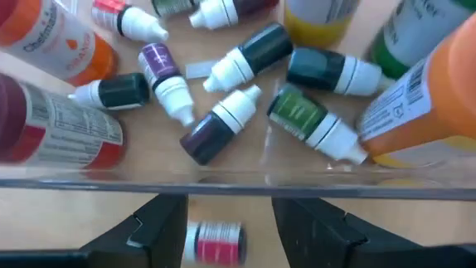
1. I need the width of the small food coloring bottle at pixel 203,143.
1.8cm.
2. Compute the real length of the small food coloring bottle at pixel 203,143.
5.2cm.
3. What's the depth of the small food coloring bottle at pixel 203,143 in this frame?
13.6cm.
